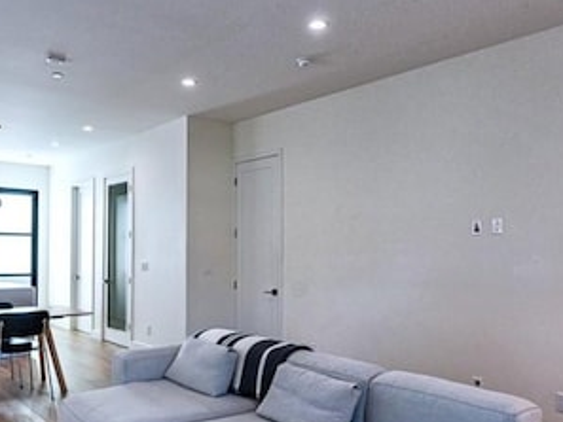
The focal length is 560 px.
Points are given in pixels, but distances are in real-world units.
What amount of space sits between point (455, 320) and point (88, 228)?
609 cm

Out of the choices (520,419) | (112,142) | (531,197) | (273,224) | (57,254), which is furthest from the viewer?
(57,254)

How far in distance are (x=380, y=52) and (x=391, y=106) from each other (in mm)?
729

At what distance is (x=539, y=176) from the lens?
419cm

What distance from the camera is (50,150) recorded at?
27.9 feet

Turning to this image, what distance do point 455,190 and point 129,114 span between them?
12.1 ft

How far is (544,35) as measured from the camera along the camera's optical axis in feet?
13.8

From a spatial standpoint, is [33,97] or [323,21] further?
[33,97]

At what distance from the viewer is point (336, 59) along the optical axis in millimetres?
4666

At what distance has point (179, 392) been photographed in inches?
135

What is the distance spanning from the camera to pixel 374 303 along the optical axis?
5.14 m

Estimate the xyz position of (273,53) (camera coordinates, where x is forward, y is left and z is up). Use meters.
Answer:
(4.50, 0.08, 1.24)

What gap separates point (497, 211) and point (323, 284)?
1.88 meters

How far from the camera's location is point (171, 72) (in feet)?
16.0

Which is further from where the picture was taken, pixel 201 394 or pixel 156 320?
pixel 156 320

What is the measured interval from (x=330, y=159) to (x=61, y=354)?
4112 millimetres

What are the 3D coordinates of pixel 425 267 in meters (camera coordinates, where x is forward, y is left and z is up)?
(4.78, -1.18, -0.49)

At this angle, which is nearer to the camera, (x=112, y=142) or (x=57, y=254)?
(x=112, y=142)

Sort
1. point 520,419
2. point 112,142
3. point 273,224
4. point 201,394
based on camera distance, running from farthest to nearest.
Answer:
point 112,142, point 273,224, point 201,394, point 520,419

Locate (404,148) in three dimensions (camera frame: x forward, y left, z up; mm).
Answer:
(5006, -1045, 529)

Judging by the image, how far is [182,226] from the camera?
641cm

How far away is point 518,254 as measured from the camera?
14.0ft

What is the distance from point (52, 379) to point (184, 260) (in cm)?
193
